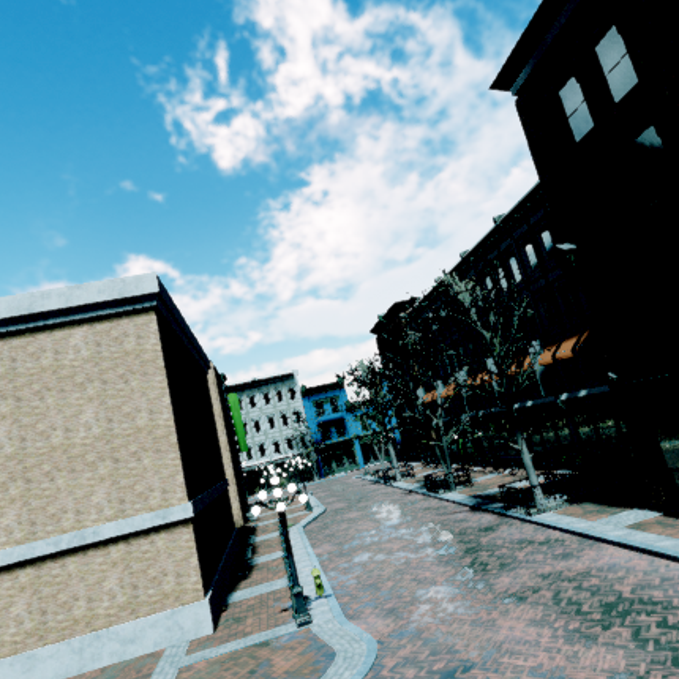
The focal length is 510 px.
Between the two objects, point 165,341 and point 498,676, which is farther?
point 165,341

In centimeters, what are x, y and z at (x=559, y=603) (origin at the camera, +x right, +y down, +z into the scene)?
(466, 557, 1055)

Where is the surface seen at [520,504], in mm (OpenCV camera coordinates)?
(7100, 6451, 19626)

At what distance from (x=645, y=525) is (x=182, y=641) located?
1309 cm

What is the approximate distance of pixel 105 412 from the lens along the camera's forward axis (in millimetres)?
14797

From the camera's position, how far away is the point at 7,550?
13.6m

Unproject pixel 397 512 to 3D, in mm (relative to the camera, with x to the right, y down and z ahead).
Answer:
(3022, 8960, 26140)

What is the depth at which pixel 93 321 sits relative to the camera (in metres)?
15.3

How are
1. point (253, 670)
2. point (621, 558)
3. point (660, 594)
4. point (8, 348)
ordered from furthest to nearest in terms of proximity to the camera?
point (8, 348) > point (621, 558) > point (253, 670) > point (660, 594)

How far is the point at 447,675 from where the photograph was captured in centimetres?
883

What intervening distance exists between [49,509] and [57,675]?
4.14m

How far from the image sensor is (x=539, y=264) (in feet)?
82.3

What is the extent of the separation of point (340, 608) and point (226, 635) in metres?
3.11

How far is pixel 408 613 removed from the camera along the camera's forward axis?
12.1 meters

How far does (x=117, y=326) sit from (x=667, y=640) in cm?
1504

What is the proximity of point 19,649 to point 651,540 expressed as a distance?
16.4 m

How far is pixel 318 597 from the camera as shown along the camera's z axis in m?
14.6

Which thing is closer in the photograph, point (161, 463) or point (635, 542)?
point (635, 542)

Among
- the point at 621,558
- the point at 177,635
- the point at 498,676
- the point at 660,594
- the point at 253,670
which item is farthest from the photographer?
the point at 177,635

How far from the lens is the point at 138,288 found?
50.7ft

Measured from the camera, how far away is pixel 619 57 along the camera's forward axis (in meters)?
13.3

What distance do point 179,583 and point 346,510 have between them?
17970mm

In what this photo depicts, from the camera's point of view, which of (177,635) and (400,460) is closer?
(177,635)
